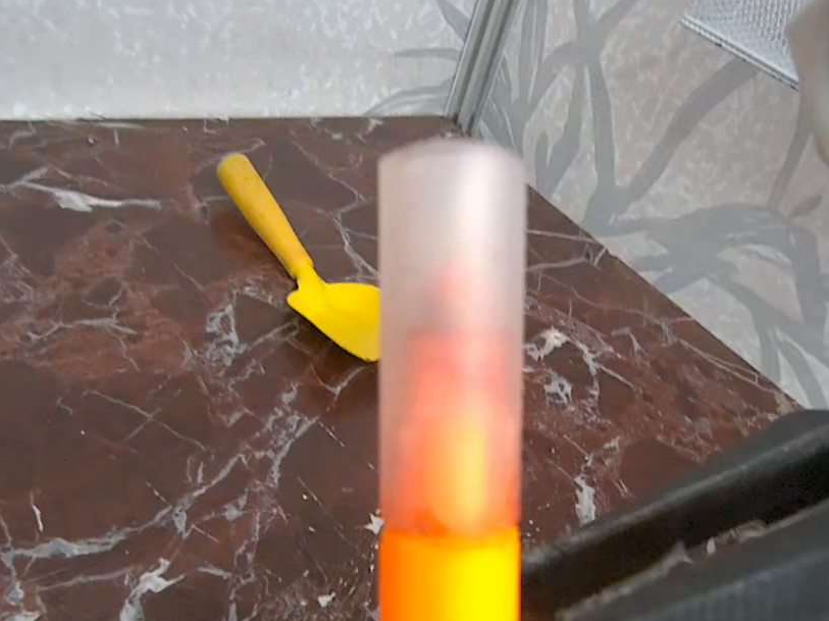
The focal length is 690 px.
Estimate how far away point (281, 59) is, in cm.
65.2
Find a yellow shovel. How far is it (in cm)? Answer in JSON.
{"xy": [344, 306], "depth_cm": 45.0}
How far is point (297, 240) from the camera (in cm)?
46.9
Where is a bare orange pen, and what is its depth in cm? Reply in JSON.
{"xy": [452, 183], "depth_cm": 6.4}
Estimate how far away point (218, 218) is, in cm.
48.8
